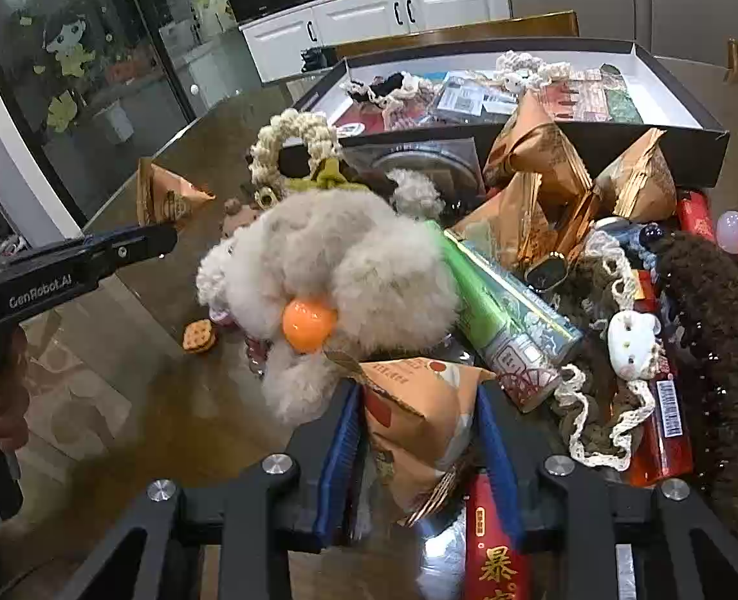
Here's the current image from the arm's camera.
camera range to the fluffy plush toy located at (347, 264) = 5.1 in.
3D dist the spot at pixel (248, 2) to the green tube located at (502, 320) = 82.9 in.
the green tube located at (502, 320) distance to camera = 5.1 in.
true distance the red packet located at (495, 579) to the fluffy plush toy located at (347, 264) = 4.3 in.
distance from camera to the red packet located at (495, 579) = 3.5 in.
